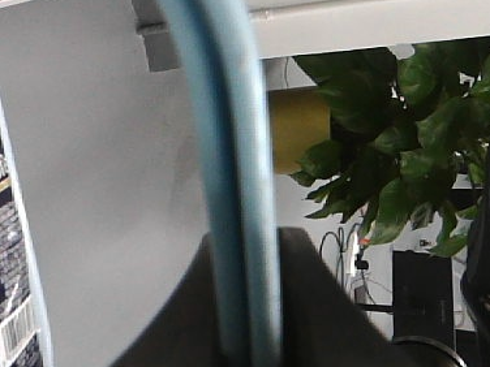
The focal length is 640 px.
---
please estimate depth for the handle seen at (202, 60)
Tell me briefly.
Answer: Maybe 0.08 m.
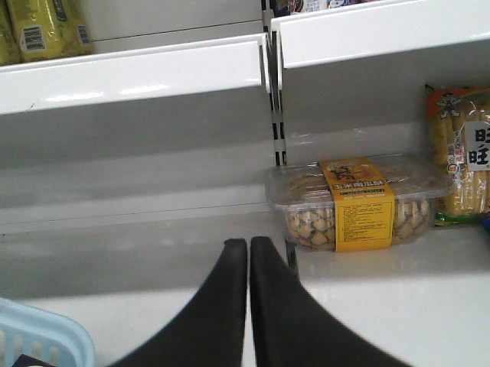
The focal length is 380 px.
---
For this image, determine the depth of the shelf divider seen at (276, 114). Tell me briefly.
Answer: Around 0.60 m.
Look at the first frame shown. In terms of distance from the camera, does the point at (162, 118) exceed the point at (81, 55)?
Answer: Yes.
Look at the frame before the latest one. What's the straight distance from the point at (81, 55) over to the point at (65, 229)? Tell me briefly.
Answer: ~0.38 m
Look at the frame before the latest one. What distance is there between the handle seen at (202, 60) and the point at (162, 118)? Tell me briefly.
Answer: Close to 1.61 m.
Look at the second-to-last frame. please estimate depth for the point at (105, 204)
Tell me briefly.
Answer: It's about 1.49 m away.
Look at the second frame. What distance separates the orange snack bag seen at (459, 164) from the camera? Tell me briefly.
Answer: It's about 0.53 m away.
